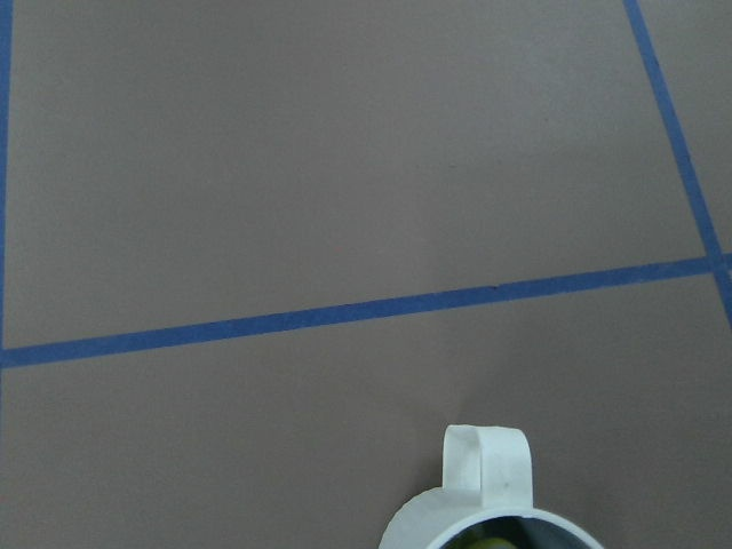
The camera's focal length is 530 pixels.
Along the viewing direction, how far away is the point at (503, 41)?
~0.342 m.
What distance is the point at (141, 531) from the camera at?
~0.256 m.
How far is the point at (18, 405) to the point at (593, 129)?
~0.357 m.
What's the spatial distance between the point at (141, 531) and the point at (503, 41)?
~0.349 m.
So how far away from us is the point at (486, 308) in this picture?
~0.294 m.
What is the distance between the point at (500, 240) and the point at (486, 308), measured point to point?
~0.041 m.
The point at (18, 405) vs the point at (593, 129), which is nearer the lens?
The point at (18, 405).
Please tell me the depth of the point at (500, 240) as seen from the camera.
~0.305 m.
